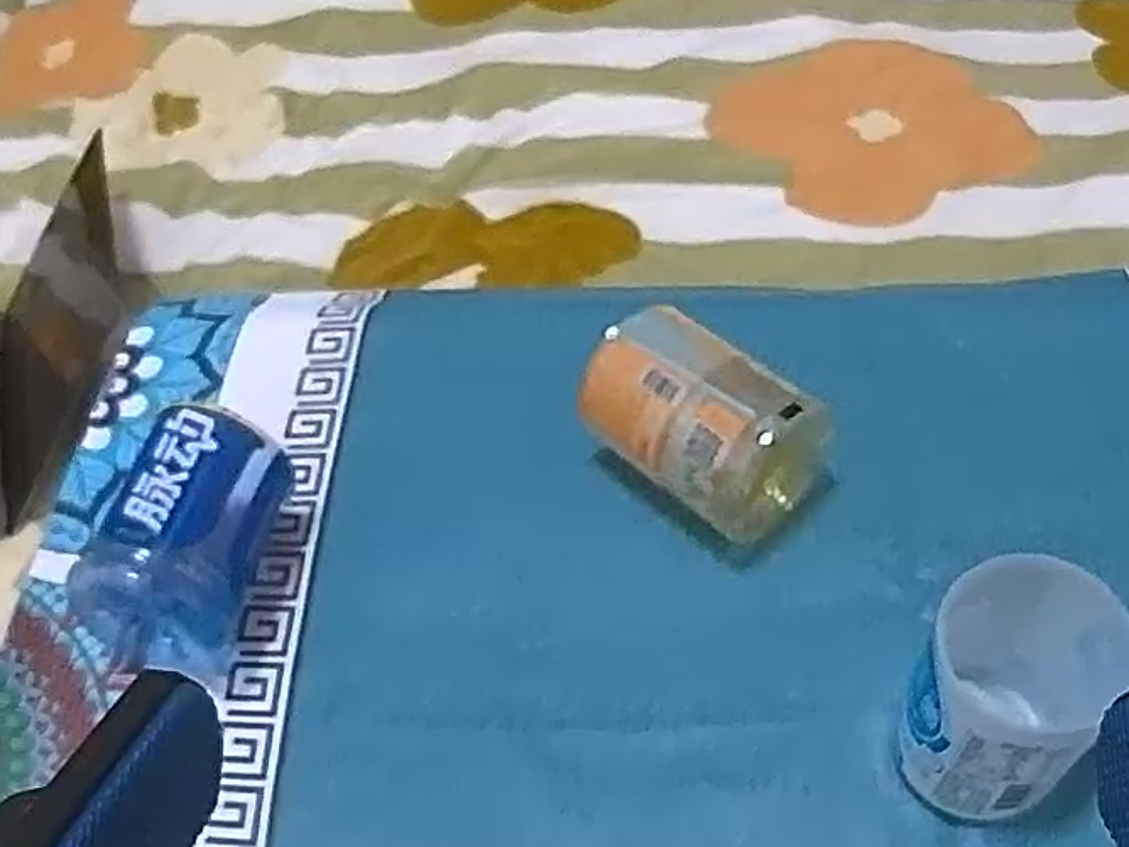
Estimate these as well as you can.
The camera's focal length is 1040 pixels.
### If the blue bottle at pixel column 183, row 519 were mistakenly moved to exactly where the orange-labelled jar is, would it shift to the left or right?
right

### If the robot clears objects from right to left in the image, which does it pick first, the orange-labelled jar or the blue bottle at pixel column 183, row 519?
the orange-labelled jar

